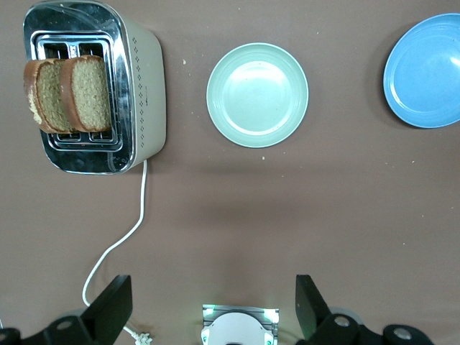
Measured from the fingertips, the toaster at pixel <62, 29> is 0.41 meters away.
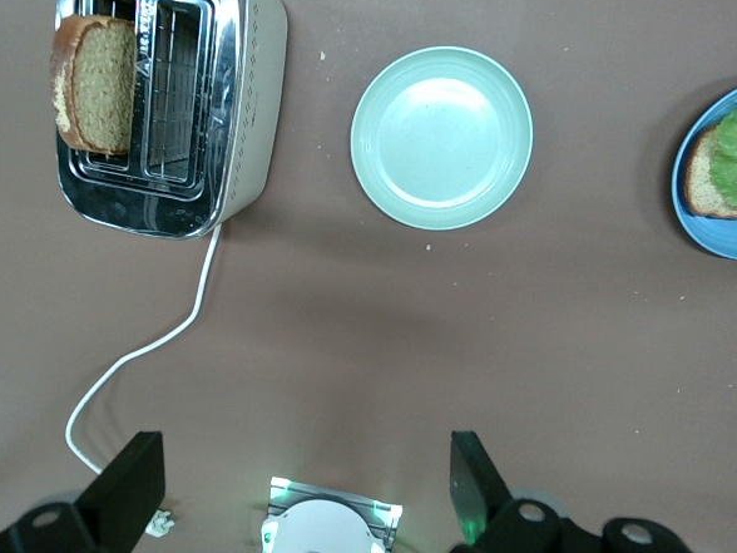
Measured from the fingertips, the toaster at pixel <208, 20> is 0.33 meters away.
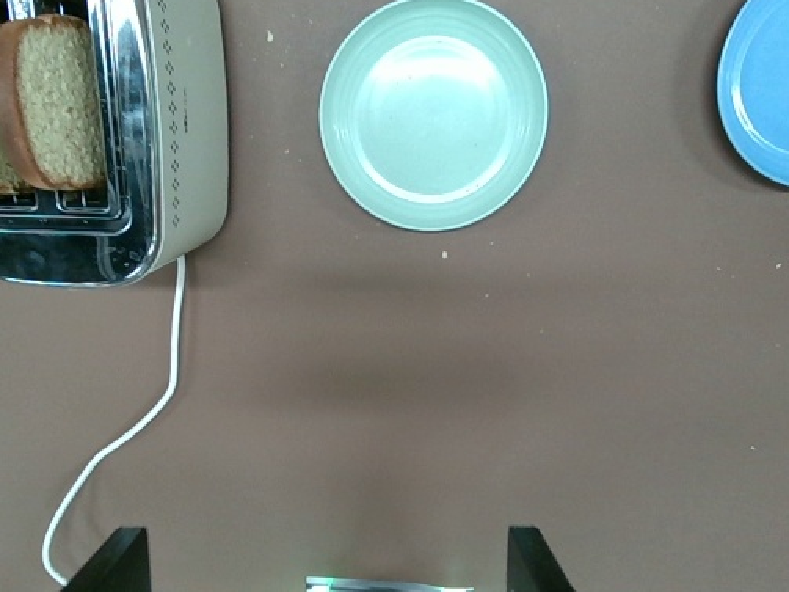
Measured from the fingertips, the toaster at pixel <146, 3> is 0.36 meters away.
